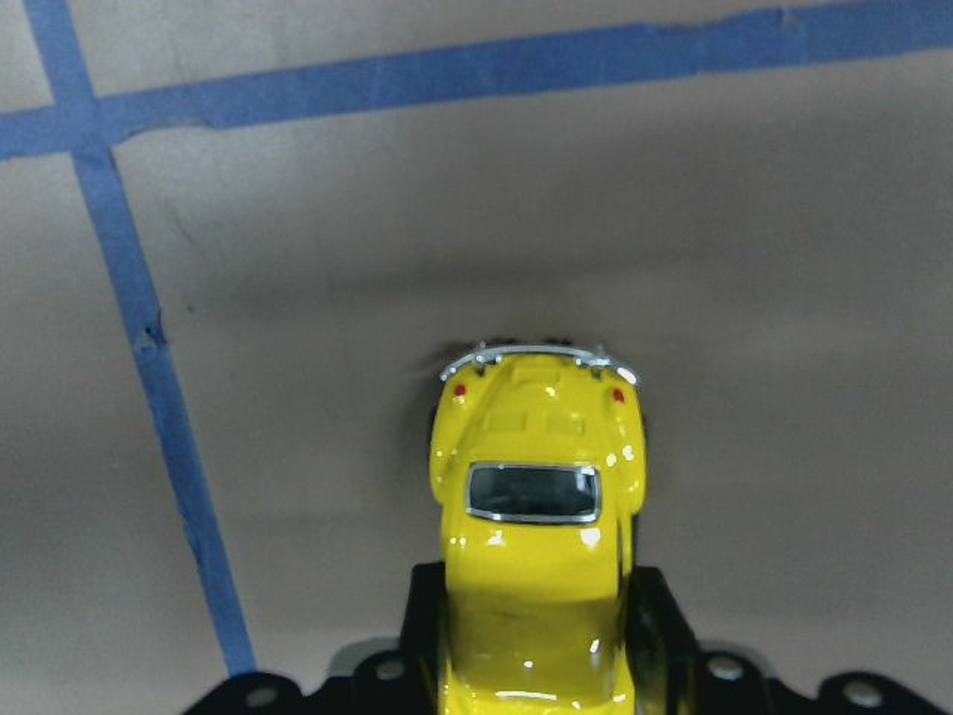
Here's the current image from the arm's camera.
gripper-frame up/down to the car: up 35 mm
